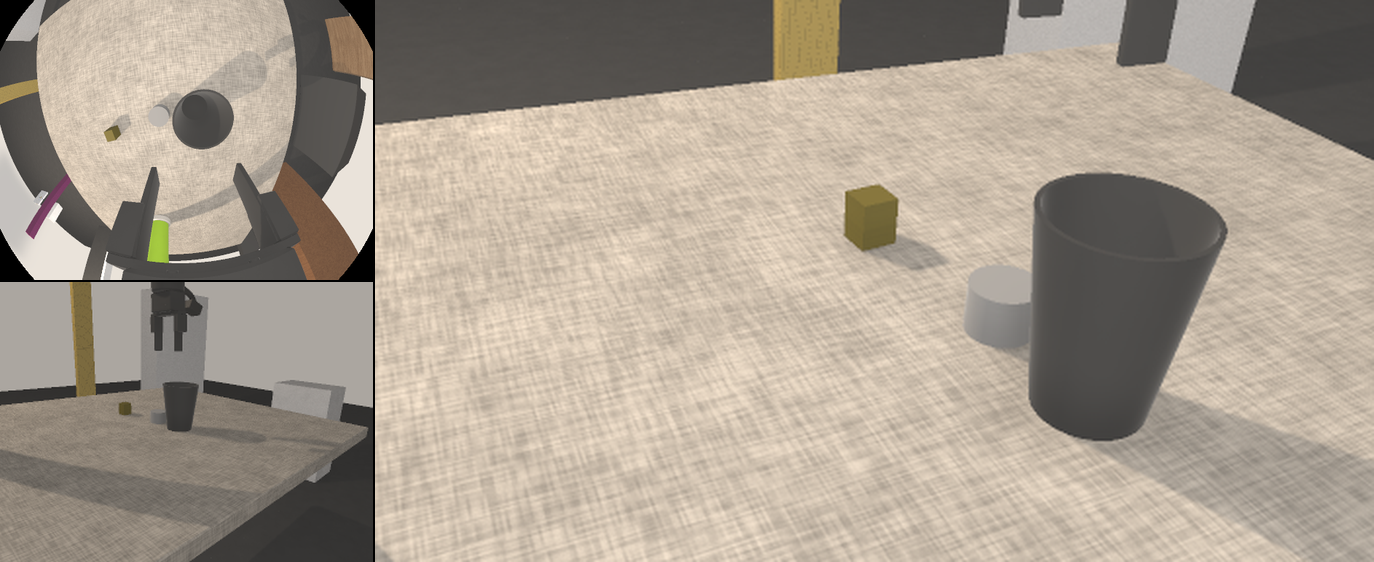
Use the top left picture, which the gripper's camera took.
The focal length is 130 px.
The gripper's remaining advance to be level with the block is 14.8 cm.
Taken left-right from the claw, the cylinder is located 5.9 cm to the left.
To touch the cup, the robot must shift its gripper 2.9 cm to the right, 0.3 cm up and 17.2 cm forward.
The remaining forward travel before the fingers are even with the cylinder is 15.5 cm.
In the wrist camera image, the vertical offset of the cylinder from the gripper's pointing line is 1.6 cm up.
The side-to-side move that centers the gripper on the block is 16.8 cm to the left.
